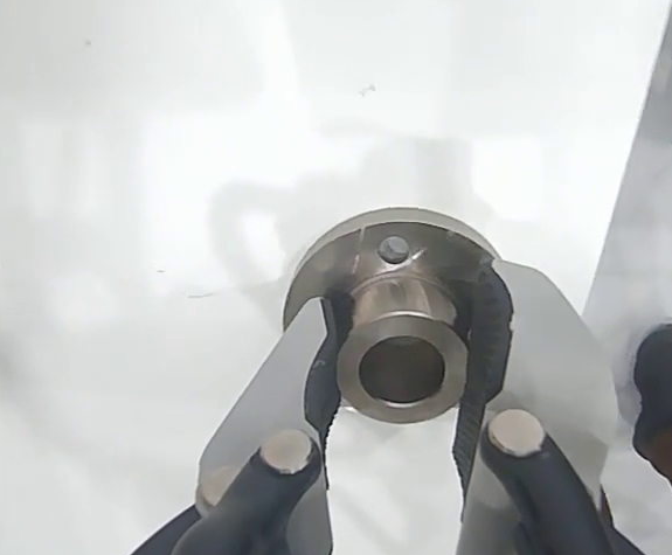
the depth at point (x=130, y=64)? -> 117 millimeters
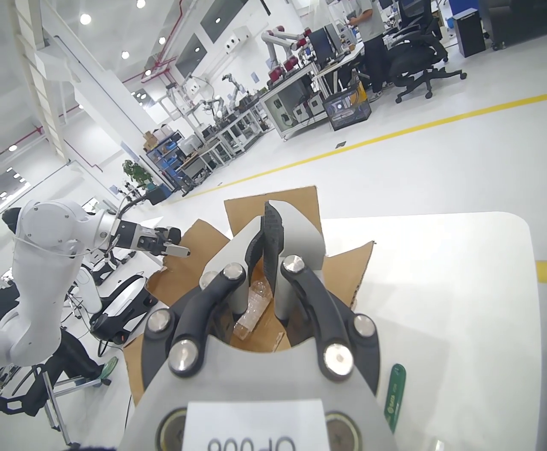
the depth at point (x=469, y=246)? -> 364 millimeters
